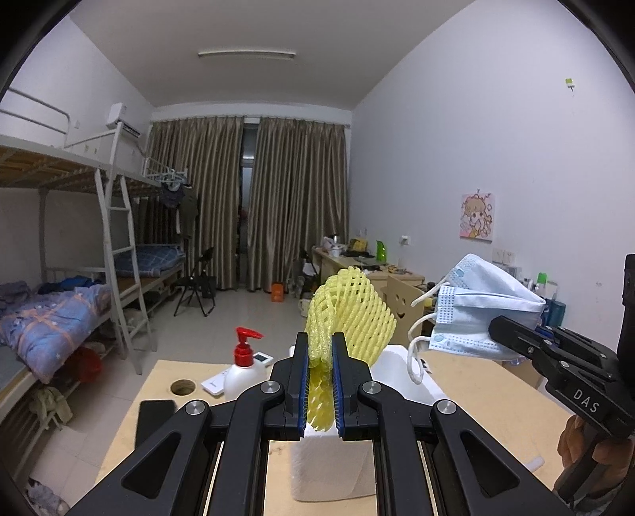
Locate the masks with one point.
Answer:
[484,309]

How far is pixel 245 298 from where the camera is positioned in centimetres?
330.2

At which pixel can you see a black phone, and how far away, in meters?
[153, 416], 0.301 meters

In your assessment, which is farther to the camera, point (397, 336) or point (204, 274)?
point (204, 274)

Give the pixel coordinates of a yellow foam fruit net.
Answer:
[353, 313]

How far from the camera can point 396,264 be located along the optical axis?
233.5 centimetres

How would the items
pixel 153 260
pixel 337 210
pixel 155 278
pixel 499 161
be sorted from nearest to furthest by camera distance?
pixel 499 161
pixel 155 278
pixel 153 260
pixel 337 210

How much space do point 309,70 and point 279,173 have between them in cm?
160.5

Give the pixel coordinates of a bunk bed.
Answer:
(55, 323)

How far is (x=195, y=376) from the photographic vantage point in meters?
0.464

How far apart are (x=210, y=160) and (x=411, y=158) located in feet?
9.179

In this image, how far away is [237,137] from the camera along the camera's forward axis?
10.279 feet

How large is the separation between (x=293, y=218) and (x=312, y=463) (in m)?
3.541

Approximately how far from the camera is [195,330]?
2161 millimetres

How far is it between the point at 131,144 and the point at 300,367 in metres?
4.039

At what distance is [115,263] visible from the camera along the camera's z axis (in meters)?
2.298

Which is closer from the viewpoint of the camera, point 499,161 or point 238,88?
point 499,161

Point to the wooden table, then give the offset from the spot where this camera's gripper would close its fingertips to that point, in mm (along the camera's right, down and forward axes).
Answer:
(496,401), offset (408, 253, 265)

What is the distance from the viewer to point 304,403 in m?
0.075

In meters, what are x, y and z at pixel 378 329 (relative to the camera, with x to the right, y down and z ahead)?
(0.037, 0.034, 0.148)

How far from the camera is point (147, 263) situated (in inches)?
97.82

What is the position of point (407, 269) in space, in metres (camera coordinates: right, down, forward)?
(0.807, -0.057, 2.133)

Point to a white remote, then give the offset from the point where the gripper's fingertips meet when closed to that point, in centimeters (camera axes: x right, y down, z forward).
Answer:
[216, 383], offset (-20.7, 18.2, 29.8)
